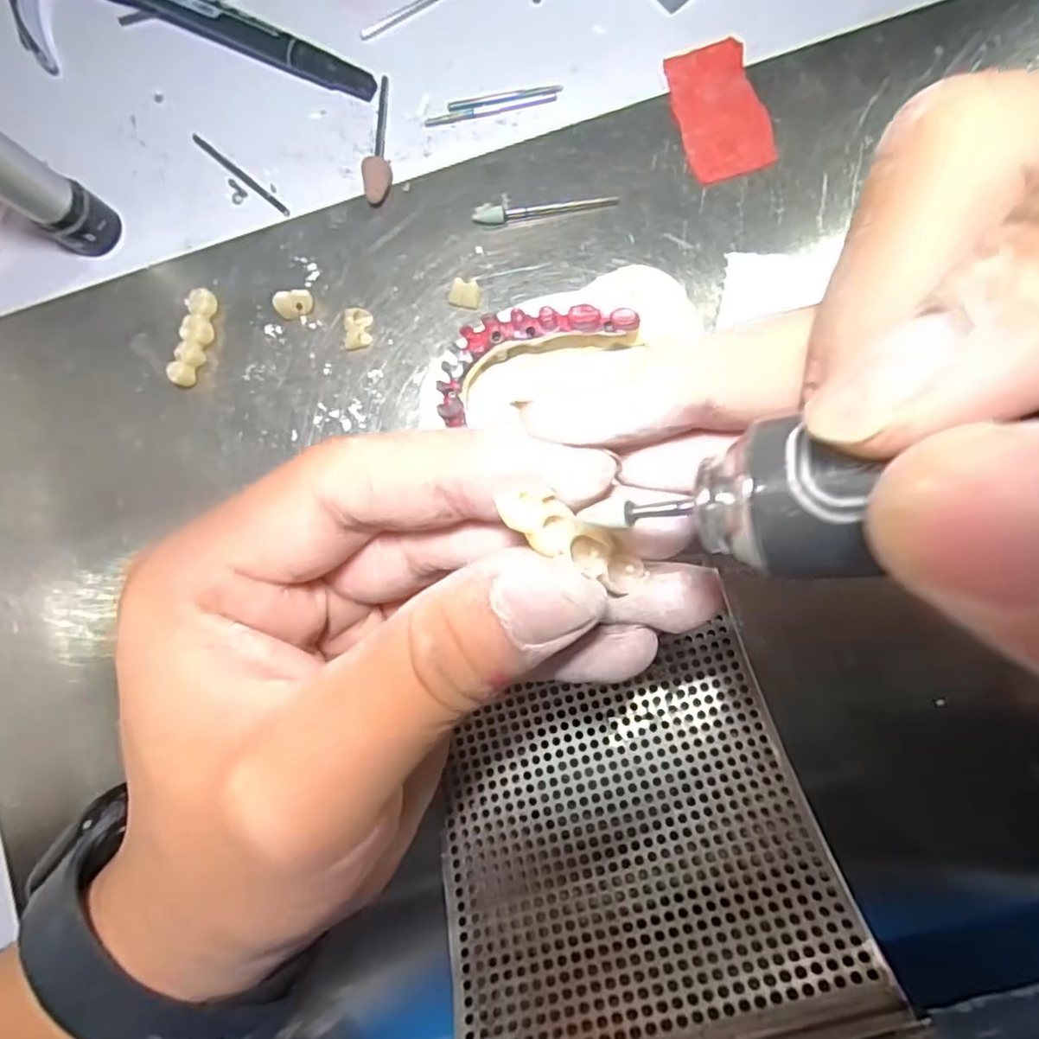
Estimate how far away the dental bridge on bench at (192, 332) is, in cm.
21.6
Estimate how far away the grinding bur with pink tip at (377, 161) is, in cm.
21.5
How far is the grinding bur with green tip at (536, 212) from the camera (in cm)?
21.1
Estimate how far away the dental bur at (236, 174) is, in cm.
22.2
